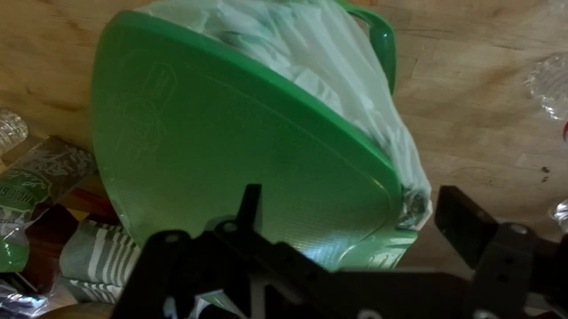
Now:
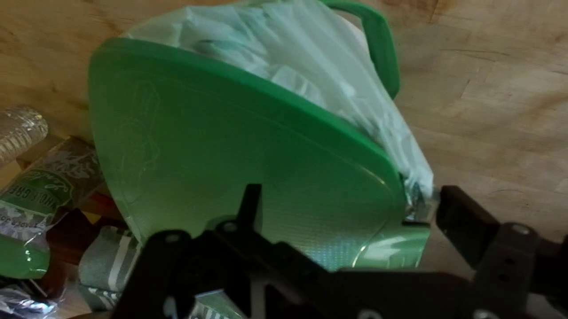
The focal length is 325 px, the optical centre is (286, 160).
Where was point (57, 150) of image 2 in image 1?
[36, 150]
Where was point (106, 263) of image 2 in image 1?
[85, 255]
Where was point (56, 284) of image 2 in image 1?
[45, 279]
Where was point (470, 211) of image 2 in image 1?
on the gripper
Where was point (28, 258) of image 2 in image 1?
[8, 253]
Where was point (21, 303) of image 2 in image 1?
[9, 297]
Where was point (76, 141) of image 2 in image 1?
[54, 140]
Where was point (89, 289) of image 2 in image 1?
[71, 281]
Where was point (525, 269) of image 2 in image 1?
on the gripper
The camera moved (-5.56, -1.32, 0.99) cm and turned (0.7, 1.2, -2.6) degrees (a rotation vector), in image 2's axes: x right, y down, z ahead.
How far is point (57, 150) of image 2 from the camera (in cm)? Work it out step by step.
Match in image 1: (36, 150)
Lens distortion: small
Without the rotation = (36, 150) rotated by (-0.7, -1.2, 2.6) degrees = (26, 142)
Disparity in x = 26 - 57 = -31 px
Pixels from centre = 26 - 286 = -260 px
Depth = (focal length * move right - pixels from centre * move ahead) / disparity = (325 * (-5.56) - (-260) * 0.99) / (-31) = (-1807 - (-257.4)) / (-31) = -1549.6 / (-31) = 50.0 cm
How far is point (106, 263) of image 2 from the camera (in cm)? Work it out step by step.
Match in image 1: (85, 255)
Lens distortion: small
Without the rotation = (85, 255) rotated by (-0.7, -1.2, 2.6) degrees = (70, 251)
Disparity in x = 70 - 106 = -36 px
Pixels from centre = 70 - 286 = -216 px
Depth = (focal length * move right - pixels from centre * move ahead) / disparity = (325 * (-5.56) - (-216) * 0.99) / (-36) = (-1807 - (-213.84)) / (-36) = -1593.16 / (-36) = 44.3 cm
